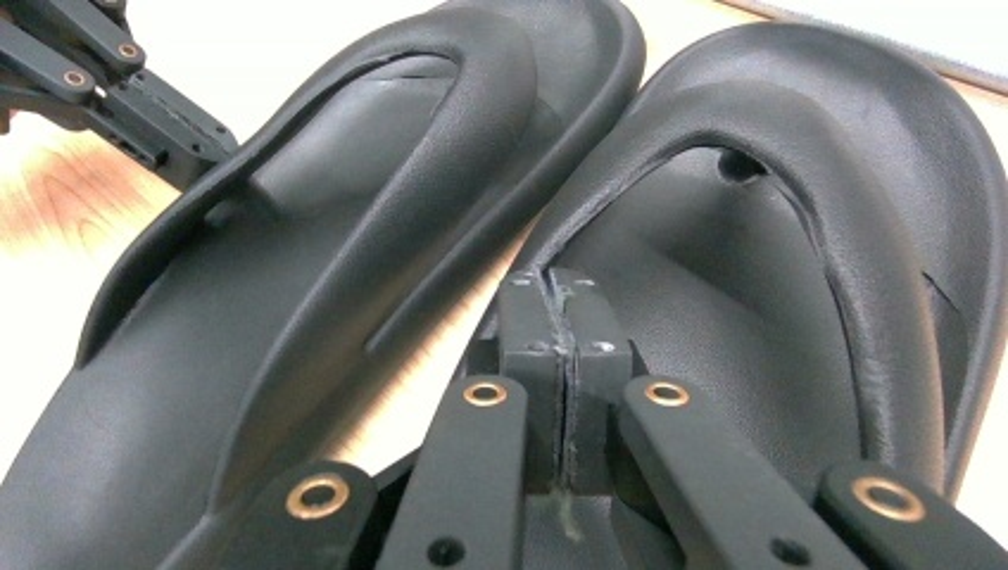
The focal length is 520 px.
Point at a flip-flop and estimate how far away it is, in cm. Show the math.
Location: (281, 286)
Opposite edges: (202, 181), (395, 365)
Apparent size = sqrt((395 - 202)**2 + (365 - 181)**2) = 267 px
Physical size ~ 9.5 cm
Distance from the camera = focal length * physical size / apparent size = 520 * 9.5 / 267 = 18.5 cm
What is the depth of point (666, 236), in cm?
16.1
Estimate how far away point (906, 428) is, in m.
0.085
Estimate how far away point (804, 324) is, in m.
0.130
